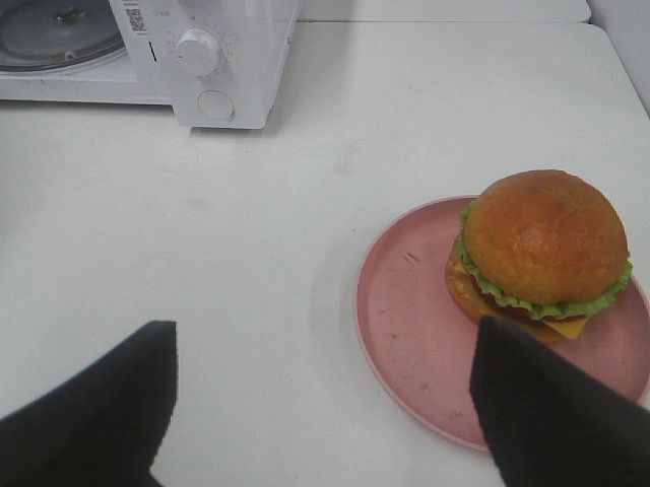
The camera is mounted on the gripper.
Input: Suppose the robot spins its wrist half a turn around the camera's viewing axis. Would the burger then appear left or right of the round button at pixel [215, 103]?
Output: left
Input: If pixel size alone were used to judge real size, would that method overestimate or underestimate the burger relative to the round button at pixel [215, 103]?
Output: overestimate
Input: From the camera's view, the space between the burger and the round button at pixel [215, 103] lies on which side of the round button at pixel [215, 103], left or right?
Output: right
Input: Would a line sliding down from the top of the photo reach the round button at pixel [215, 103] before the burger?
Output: yes
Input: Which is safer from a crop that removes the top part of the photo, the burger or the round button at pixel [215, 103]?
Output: the burger
